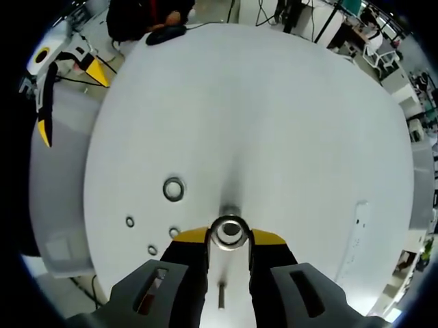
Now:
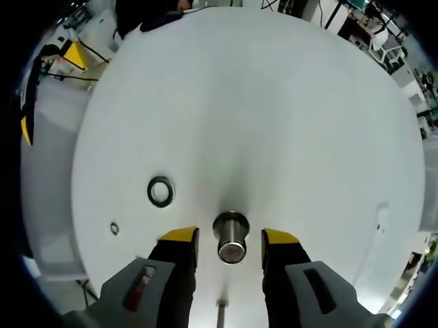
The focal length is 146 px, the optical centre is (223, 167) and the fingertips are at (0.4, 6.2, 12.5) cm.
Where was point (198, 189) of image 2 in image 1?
[204, 187]
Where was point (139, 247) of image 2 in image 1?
[153, 237]
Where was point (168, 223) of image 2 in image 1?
[179, 215]
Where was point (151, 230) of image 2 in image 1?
[165, 221]
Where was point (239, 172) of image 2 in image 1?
[236, 174]
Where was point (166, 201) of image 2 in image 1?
[178, 196]
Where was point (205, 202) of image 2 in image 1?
[210, 197]
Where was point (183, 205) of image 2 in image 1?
[193, 199]
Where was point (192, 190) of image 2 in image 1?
[200, 187]
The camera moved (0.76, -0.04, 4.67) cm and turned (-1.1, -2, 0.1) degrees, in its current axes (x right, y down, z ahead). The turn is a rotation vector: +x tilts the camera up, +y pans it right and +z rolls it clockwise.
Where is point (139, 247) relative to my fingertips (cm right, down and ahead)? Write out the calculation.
Same point in image 1: (153, 237)
Lens distortion: too large to triangulate
Depth ≈ 14.5 cm
Right of the camera ≈ -11.0 cm
Down from the camera ≈ 10.5 cm
From the fingertips = (right, down, depth) − fingertips = (-11.0, 10.5, 14.5) − (0.4, 6.2, 12.5) = (-11.4, 4.3, 2.0) cm
If I closed now, would that point be between the fingertips? no
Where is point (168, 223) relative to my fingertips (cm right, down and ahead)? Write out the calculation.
Same point in image 1: (179, 215)
Lens distortion: too large to triangulate
Depth ≈ 14.6 cm
Right of the camera ≈ -6.3 cm
Down from the camera ≈ 6.4 cm
From the fingertips = (right, down, depth) − fingertips = (-6.3, 6.4, 14.6) − (0.4, 6.2, 12.5) = (-6.7, 0.2, 2.1) cm
If I closed now, would that point be between the fingertips? no
